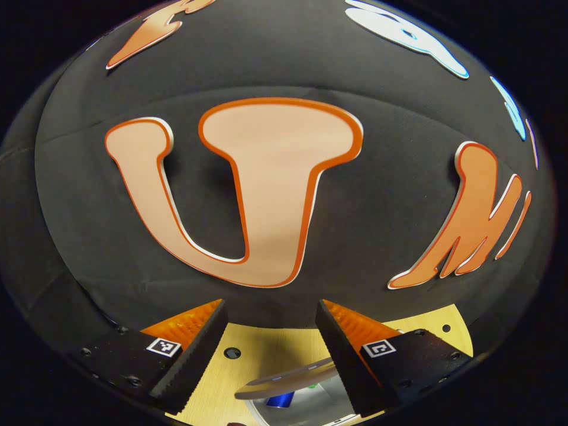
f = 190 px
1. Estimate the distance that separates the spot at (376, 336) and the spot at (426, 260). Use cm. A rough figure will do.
About 27 centimetres
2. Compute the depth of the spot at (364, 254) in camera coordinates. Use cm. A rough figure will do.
About 25 centimetres
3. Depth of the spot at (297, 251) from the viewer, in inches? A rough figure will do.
About 9 inches
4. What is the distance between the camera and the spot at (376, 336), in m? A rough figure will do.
About 0.08 metres
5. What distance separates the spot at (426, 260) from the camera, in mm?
About 259 millimetres
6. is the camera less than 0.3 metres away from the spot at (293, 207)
Yep
